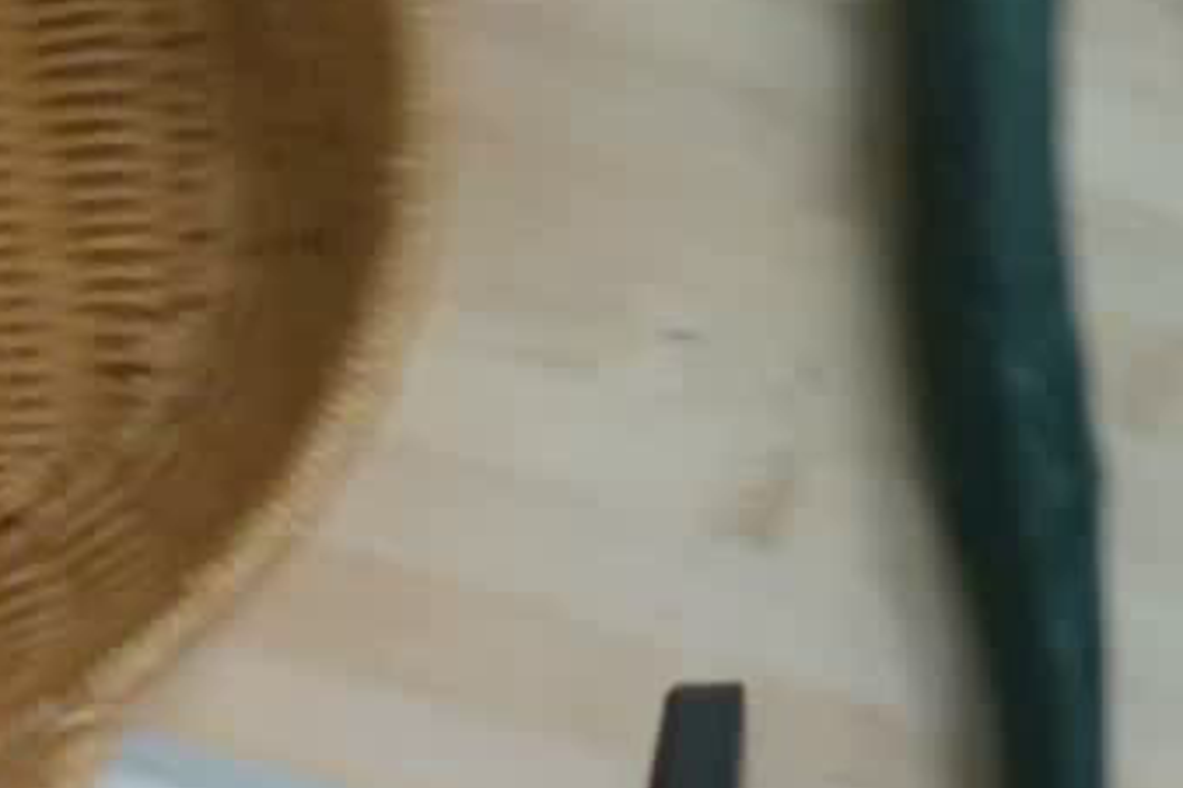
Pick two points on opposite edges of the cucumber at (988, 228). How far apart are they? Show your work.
Physical size ≈ 3.2 cm
Edges: (910, 233), (1064, 224)
Apparent size = √((1064 - 910)² + (233 - 224)²) = 154 px
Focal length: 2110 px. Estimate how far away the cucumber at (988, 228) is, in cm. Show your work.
Depth = focal length · physical size / apparent size = 2110 · 3.2 / 154 = 43.8 cm
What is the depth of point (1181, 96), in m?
0.454
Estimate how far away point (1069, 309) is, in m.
0.431
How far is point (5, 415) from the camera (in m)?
0.406
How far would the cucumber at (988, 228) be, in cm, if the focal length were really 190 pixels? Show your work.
Depth = focal length · physical size / apparent size = 190 · 3.2 / 154 = 3.9 cm
